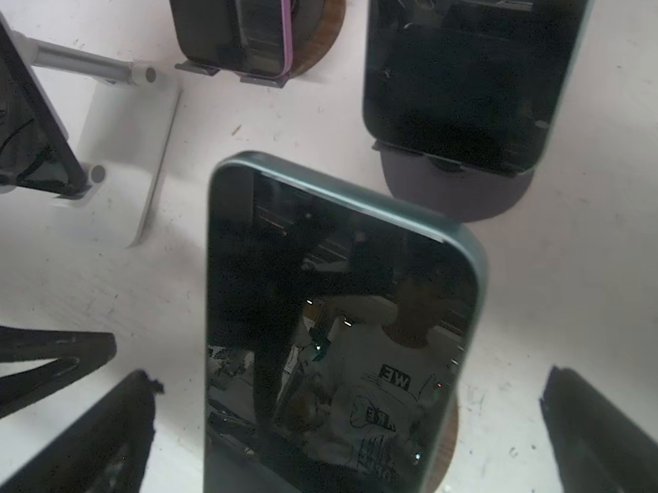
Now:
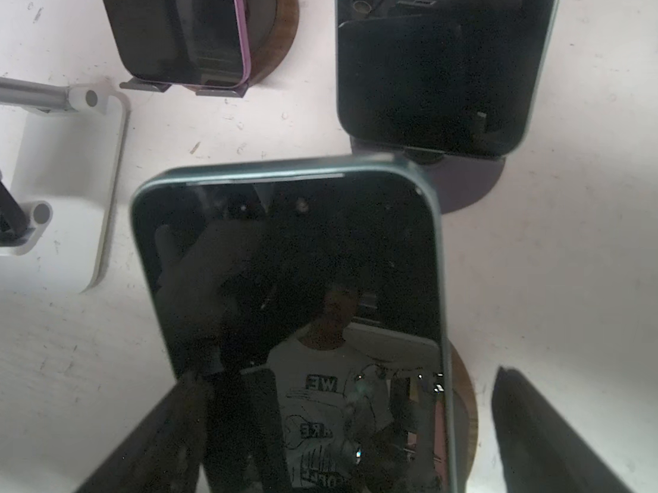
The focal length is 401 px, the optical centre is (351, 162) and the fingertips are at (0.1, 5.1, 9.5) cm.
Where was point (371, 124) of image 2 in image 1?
[396, 133]
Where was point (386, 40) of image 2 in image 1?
[416, 53]
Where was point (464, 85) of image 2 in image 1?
[487, 105]
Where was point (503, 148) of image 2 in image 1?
[519, 168]
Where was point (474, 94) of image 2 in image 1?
[497, 114]
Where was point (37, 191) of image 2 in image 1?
[97, 153]
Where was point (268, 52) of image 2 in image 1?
[312, 46]
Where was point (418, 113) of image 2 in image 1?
[441, 127]
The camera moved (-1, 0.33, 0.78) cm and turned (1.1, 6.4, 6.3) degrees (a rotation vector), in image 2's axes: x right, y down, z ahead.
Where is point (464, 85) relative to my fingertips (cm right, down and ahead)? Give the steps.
In image 1: (487, 105)
Lens distortion: small
Corrected for the turn = (487, 105) rotated by (-1.1, -6.4, -6.3) degrees = (432, 103)
Shift in x = 432 - 464 = -32 px
Pixels from centre = 432 - 351 = 81 px
Depth = (focal length * move right - pixels from centre * move ahead) / shift = (401 * (-1) - 81 * 0.78) / (-32) = (-401 - 63.18) / (-32) = -464.18 / (-32) = 14.5 cm
Right of the camera ≈ 4.1 cm
Down from the camera ≈ -2.6 cm
Offset = (right, down, depth) - fingertips = (4.1, -2.6, 14.5) - (0.1, 5.1, 9.5) = (4.0, -7.7, 5.0) cm
Between the fingers? no
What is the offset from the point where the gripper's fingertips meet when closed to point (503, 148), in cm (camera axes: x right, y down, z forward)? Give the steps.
In image 1: (519, 168)
Lens distortion: small
Corrected for the turn = (519, 168) rotated by (-1.1, -6.4, -6.3) degrees = (469, 160)
Shift in x = 469 - 503 = -34 px
Pixels from centre = 469 - 351 = 118 px
Depth = (focal length * move right - pixels from centre * move ahead) / shift = (401 * (-1) - 118 * 0.78) / (-34) = (-401 - 92.04) / (-34) = -493.04 / (-34) = 14.5 cm
Right of the camera = (x - centre x) * depth / focal length = (503 - 351) * 14.5 / 401 = 5.5 cm
Down from the camera = (y - centre y) * depth / focal length = (148 - 162) * 14.5 / 401 = -0.5 cm
Offset = (right, down, depth) - fingertips = (5.5, -0.5, 14.5) - (0.1, 5.1, 9.5) = (5.4, -5.6, 5.0) cm
Between the fingers? no
